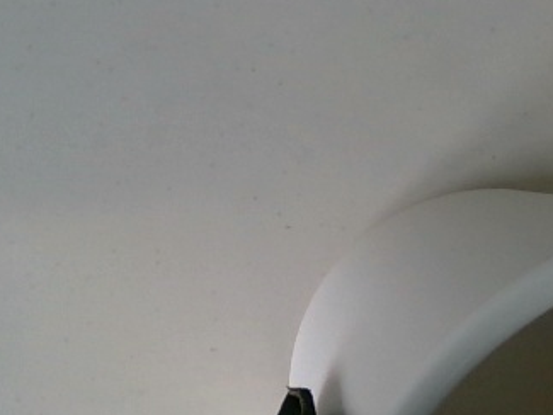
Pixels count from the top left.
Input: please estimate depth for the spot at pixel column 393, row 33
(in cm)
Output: Approximately 15.4 cm.
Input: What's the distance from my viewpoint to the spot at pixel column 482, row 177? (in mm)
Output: I'd say 158 mm.
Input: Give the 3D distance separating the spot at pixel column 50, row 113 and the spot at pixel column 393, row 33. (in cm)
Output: Roughly 7.8 cm.
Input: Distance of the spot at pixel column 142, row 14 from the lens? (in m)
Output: The depth is 0.150 m.
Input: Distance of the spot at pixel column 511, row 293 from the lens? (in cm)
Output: Its depth is about 6.5 cm.
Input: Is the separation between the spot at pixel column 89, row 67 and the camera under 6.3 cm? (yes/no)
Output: no
